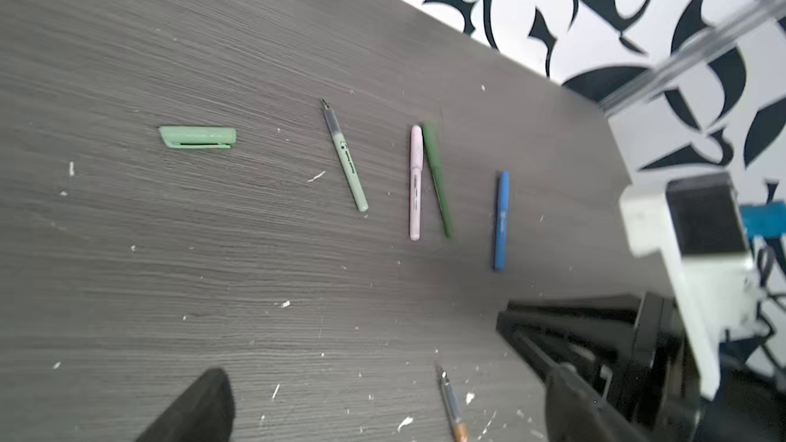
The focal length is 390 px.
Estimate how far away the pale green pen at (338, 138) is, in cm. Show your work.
Physical size ≈ 12.7 cm
Edge pixels: (324, 99), (364, 211)
Apparent size = √((364 - 324)² + (211 - 99)²) = 119 px
Depth = focal length · physical size / apparent size = 390 · 12.7 / 119 = 41.6 cm
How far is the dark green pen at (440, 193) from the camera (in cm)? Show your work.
Physical size ≈ 13.7 cm
Edge pixels: (427, 123), (448, 237)
Apparent size = √((448 - 427)² + (237 - 123)²) = 116 px
Depth = focal length · physical size / apparent size = 390 · 13.7 / 116 = 46.1 cm
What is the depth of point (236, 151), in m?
0.35
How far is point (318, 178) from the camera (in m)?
0.38
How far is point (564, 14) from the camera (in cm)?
71.0
